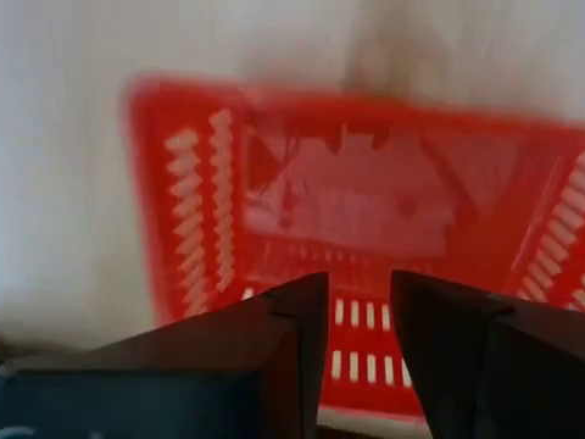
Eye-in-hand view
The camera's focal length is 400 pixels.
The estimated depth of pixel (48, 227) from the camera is 187mm.
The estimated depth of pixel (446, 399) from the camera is 64mm.
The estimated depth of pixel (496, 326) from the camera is 58mm.
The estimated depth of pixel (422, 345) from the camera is 75mm.
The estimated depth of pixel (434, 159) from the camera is 156mm.
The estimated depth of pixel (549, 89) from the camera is 140mm.
